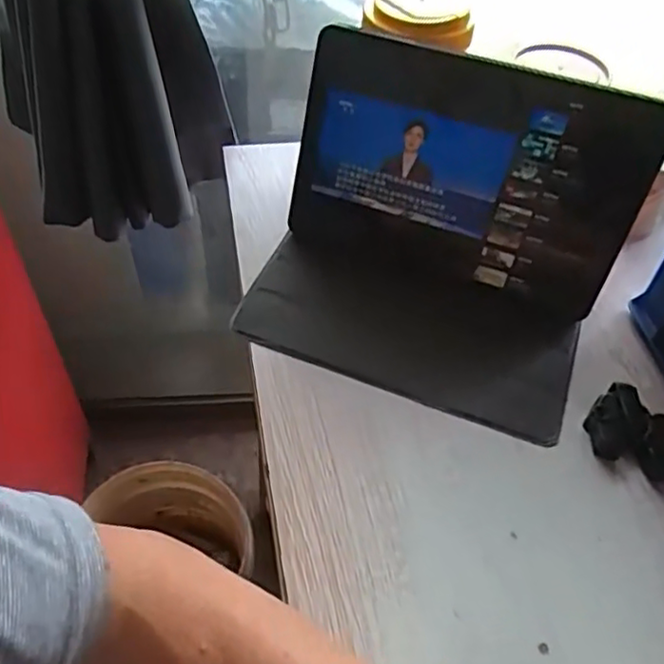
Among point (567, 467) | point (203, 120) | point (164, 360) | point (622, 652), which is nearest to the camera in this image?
point (622, 652)

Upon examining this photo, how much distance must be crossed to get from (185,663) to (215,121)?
0.536 meters

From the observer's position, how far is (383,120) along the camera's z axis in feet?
1.604

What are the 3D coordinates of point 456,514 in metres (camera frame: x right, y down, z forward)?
(0.079, 0.116, 0.409)

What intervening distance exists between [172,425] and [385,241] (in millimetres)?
864

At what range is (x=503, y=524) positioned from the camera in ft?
1.337

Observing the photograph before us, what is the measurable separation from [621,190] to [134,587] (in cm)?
40.8

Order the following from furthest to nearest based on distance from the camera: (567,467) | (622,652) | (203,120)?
1. (203,120)
2. (567,467)
3. (622,652)

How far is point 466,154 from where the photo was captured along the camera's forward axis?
1.585 ft

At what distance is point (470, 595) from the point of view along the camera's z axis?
0.381 metres

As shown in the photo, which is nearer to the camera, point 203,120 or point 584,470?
point 584,470

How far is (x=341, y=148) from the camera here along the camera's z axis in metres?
0.509

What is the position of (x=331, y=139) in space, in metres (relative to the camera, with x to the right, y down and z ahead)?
(-0.001, -0.152, 0.509)

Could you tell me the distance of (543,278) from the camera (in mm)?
511

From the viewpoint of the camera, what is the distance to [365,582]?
0.379 metres

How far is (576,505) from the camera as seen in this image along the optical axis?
420 millimetres

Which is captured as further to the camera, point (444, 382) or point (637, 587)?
point (444, 382)

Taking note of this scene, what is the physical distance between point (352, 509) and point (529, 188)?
0.876 ft

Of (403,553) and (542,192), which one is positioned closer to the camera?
(403,553)

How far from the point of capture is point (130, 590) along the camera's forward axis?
0.271m

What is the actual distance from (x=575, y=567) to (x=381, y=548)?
117mm

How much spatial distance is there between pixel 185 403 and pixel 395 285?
838 millimetres

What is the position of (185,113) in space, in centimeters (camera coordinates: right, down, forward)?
(-14.7, -21.9, 64.2)
